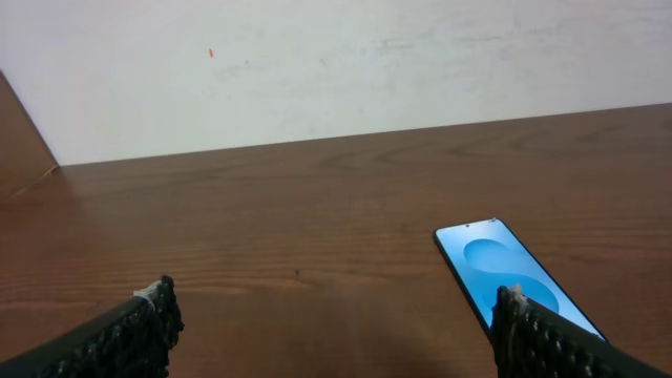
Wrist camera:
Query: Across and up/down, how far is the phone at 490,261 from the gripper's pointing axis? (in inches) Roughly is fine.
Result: The gripper should go 5 in right and 5 in down.
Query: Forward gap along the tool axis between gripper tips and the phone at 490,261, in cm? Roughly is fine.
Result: Close to 18 cm.
